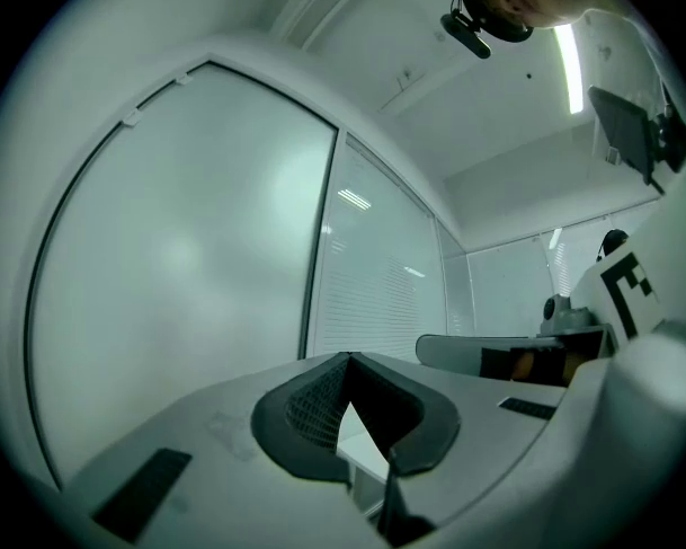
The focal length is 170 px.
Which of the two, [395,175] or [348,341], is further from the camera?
[395,175]

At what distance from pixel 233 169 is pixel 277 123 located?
0.38 meters

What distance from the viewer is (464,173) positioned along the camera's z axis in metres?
2.37

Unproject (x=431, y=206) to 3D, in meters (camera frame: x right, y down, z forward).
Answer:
(0.935, -0.709, 1.590)

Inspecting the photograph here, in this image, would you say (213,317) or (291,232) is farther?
(291,232)

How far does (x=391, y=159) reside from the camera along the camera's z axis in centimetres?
120.5

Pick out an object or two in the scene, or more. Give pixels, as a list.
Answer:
- frosted glass door (185,276)

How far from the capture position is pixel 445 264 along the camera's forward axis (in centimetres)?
153.6

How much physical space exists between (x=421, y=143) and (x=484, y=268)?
2066mm

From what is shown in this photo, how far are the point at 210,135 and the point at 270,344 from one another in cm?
76.2

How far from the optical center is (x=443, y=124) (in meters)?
1.59

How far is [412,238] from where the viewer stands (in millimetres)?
1168

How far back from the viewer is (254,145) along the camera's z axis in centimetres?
52.5

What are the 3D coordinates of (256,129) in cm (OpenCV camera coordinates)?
(-36.8, -60.8, 53.4)

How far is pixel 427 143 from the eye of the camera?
1923 mm

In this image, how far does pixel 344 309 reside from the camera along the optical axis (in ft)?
2.17

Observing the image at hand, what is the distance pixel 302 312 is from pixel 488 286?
2684 millimetres

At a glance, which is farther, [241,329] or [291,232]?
[291,232]
